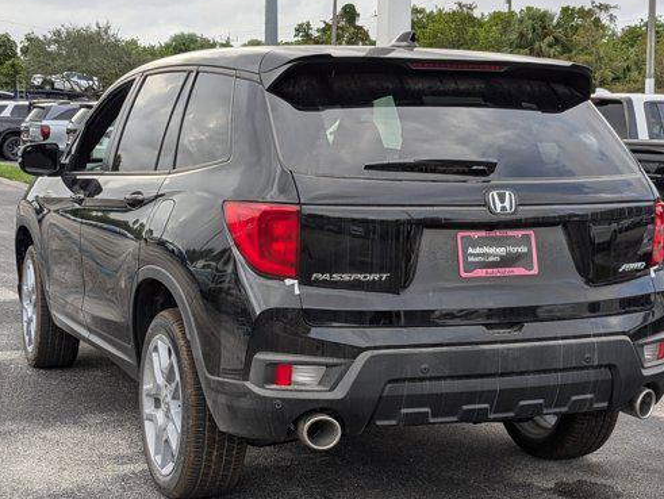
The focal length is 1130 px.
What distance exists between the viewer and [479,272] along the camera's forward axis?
13.2ft

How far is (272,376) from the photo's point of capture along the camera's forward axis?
12.8 feet

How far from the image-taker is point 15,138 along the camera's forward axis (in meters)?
34.1

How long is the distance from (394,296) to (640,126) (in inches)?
395

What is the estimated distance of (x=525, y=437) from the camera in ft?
17.2

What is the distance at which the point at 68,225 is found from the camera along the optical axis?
5926mm

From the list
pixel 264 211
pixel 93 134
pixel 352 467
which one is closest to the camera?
pixel 264 211

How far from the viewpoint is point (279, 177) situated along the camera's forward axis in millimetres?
3954

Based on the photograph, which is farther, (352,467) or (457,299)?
(352,467)

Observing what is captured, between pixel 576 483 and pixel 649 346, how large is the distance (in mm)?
829

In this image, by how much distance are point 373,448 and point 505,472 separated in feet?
2.11

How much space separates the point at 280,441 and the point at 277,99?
4.10ft

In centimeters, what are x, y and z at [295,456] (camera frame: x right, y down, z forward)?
(-17, 94, 517)

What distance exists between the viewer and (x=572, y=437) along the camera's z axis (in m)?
4.98

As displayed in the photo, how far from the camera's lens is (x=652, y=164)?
1015cm

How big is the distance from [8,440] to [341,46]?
96.7 inches

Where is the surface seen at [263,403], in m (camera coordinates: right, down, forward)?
(-0.24, 0.53, 3.90)

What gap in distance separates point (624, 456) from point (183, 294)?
230 centimetres

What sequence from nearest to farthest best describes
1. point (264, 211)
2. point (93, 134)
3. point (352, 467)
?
point (264, 211)
point (352, 467)
point (93, 134)

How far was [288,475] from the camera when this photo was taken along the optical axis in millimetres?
4866

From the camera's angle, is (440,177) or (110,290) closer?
(440,177)

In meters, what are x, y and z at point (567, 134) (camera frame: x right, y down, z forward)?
(0.93, -0.45, 4.45)

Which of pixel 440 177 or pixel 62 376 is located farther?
pixel 62 376
